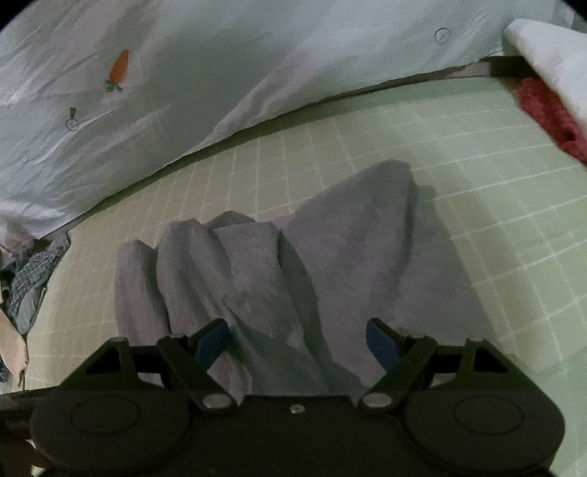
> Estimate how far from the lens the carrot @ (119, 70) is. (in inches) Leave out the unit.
10.0
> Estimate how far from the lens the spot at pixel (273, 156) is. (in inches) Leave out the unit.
13.6
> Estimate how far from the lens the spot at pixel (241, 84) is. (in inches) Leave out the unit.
12.5
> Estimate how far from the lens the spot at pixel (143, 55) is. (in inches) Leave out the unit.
9.7
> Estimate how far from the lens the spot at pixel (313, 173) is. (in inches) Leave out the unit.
11.8
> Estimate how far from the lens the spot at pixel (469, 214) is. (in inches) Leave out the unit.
8.2
